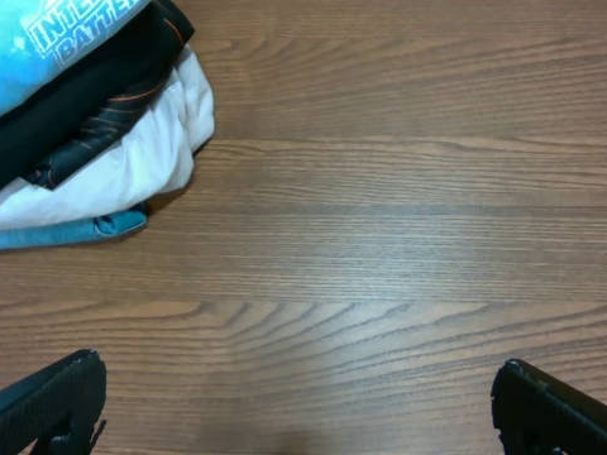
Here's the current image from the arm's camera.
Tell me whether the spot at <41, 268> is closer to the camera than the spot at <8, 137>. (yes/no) no
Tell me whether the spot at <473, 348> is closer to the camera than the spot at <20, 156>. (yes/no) no
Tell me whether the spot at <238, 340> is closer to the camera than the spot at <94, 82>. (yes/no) no
